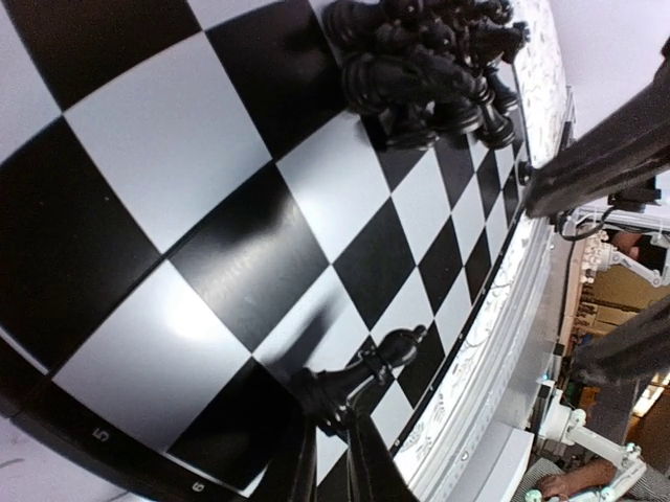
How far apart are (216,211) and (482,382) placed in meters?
0.29

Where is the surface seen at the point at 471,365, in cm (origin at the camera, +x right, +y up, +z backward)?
(10.5, -9.1, -24.6)

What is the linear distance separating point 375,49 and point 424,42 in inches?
0.55

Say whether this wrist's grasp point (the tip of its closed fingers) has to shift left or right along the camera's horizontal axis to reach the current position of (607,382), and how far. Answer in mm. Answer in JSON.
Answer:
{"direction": "right", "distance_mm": 48}

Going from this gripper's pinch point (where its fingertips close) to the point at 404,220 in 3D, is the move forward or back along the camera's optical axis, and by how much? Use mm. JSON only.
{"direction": "forward", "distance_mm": 23}

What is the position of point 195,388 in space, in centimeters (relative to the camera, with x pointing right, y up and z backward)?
(-3.0, -3.1, -7.0)

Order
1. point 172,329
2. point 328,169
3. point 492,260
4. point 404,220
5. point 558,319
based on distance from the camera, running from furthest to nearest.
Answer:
point 558,319, point 492,260, point 404,220, point 328,169, point 172,329

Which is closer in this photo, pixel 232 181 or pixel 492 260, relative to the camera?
pixel 232 181

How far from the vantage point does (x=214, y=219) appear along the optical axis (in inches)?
2.71

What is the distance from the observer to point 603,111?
510mm

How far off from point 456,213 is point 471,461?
315 mm

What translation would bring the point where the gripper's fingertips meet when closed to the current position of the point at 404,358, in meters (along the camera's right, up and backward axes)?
(0.018, 0.023, 0.007)

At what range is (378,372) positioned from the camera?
8.5 centimetres

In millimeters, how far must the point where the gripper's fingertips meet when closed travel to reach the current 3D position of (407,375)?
52

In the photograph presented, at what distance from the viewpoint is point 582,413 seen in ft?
2.51

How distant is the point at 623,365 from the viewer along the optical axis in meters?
0.04

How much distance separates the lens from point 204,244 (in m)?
0.07

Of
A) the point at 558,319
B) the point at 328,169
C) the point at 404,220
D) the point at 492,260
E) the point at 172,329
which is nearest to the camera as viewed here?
the point at 172,329

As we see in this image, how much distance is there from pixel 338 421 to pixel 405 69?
88mm

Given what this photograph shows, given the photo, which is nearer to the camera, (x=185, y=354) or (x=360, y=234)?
(x=185, y=354)

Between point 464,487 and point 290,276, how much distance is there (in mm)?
404

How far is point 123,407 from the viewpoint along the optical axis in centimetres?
5.8

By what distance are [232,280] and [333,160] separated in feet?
0.13

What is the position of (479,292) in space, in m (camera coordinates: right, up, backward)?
(0.080, -0.025, -0.182)

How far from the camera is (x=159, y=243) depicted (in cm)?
6.1

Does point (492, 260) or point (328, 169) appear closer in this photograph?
point (328, 169)

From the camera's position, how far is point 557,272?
1.647 feet
